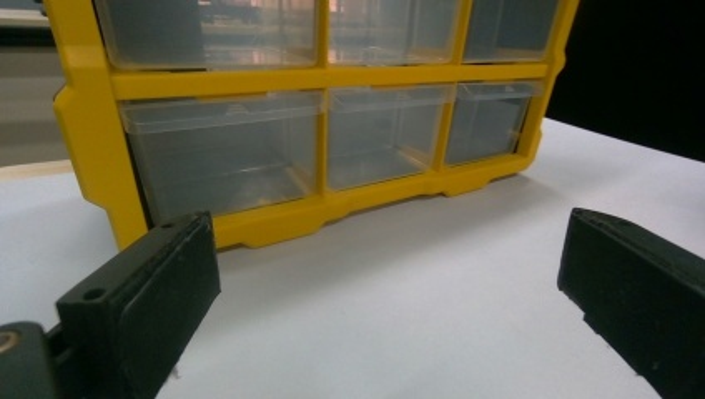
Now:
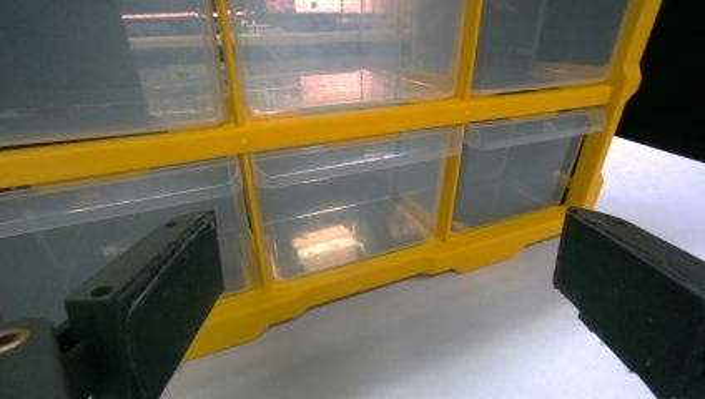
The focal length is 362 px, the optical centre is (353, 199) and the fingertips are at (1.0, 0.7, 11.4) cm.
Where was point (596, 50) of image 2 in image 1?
[536, 39]
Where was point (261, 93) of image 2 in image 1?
[336, 48]
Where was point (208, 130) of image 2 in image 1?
[306, 69]
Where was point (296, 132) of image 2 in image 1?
[358, 76]
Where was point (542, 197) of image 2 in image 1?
[501, 148]
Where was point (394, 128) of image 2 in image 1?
[415, 81]
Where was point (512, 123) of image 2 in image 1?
[487, 84]
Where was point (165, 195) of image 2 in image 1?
[276, 110]
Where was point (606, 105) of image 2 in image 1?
[543, 78]
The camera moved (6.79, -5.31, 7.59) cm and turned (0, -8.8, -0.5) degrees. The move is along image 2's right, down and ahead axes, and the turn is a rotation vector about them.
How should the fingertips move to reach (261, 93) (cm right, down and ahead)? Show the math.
Same point in image 1: (336, 48)
Lens distortion: small
Without the rotation = (336, 48) rotated by (0, 8.8, 0.5) degrees = (393, 47)
Shift in x = 393 - 261 = 132 px
Pixels from centre = 393 - 353 = 40 px
Depth = (focal length * move right - pixels from centre * move ahead) / shift = (362 * 6.79 - 40 * 7.59) / 132 = (2457.98 - 303.6) / 132 = 2154.38 / 132 = 16.3 cm
Right of the camera = (x - centre x) * depth / focal length = (261 - 353) * 16.3 / 362 = -4.1 cm
Down from the camera = (y - centre y) * depth / focal length = (93 - 199) * 16.3 / 362 = -4.8 cm
From the fingertips = (right, down, depth) - fingertips = (-4.1, -4.8, 16.3) - (1.0, 0.7, 11.4) = (-5.1, -5.5, 4.9) cm
If I closed now, would that point be between the fingertips? no
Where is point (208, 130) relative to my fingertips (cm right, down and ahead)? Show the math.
Same point in image 1: (306, 69)
Lens distortion: small
Without the rotation = (306, 69) rotated by (0, 8.8, 0.5) degrees = (363, 70)
Shift in x = 363 - 208 = 155 px
Pixels from centre = 363 - 353 = 10 px
Depth = (focal length * move right - pixels from centre * move ahead) / shift = (362 * 6.79 - 10 * 7.59) / 155 = (2457.98 - 75.9) / 155 = 2382.08 / 155 = 15.4 cm
Right of the camera = (x - centre x) * depth / focal length = (208 - 353) * 15.4 / 362 = -6.2 cm
Down from the camera = (y - centre y) * depth / focal length = (130 - 199) * 15.4 / 362 = -2.9 cm
From the fingertips = (right, down, depth) - fingertips = (-6.2, -2.9, 15.4) - (1.0, 0.7, 11.4) = (-7.2, -3.6, 4.0) cm
If I closed now, would that point be between the fingertips? no
